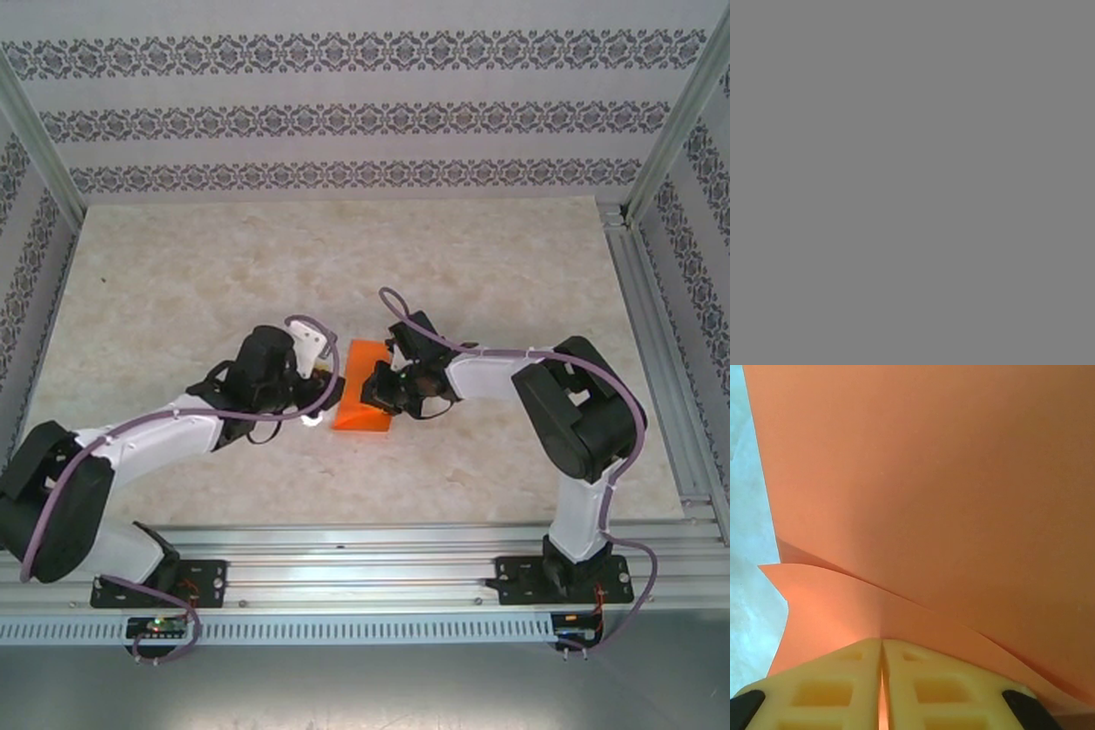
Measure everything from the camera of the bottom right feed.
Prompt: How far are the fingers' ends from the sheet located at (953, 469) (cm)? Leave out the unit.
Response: 5.6

